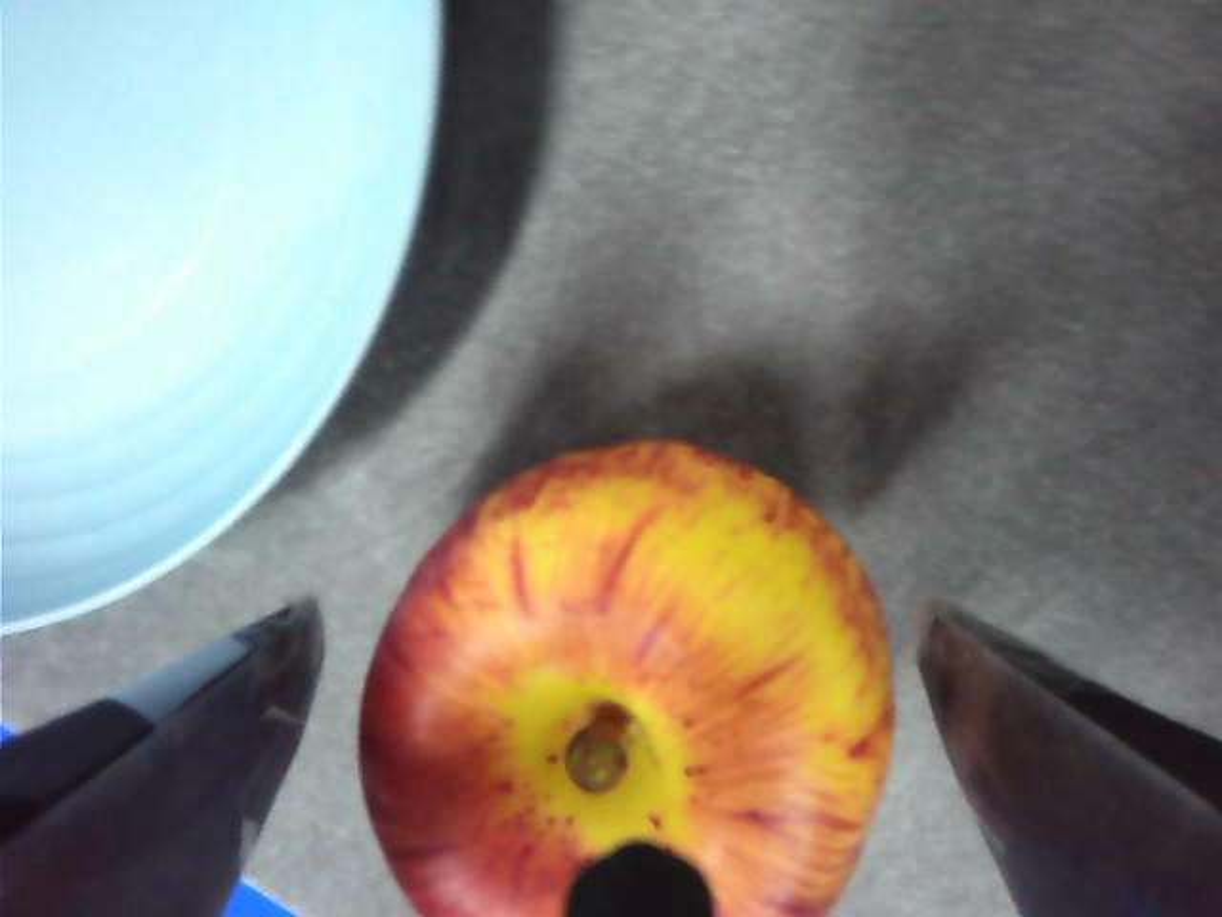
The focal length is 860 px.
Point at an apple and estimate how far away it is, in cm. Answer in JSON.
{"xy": [631, 669], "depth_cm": 9.6}
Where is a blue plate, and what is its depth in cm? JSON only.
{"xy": [174, 268], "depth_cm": 15.1}
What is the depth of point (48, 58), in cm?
14.3
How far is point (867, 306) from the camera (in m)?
0.14
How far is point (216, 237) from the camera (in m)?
0.15
